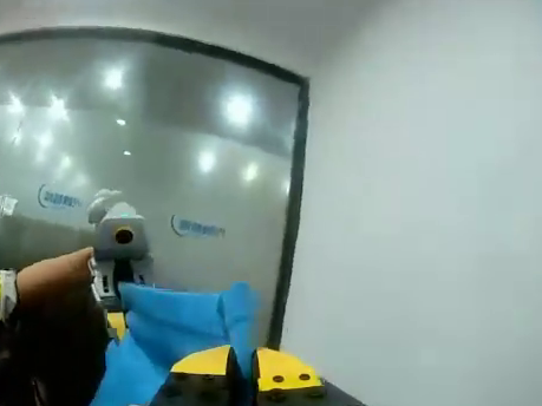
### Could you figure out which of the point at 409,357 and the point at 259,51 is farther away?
The point at 259,51

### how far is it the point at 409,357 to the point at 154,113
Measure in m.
1.355 m

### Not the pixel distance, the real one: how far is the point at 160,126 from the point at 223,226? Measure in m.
0.557 m

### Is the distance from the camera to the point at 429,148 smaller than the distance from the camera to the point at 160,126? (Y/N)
Y

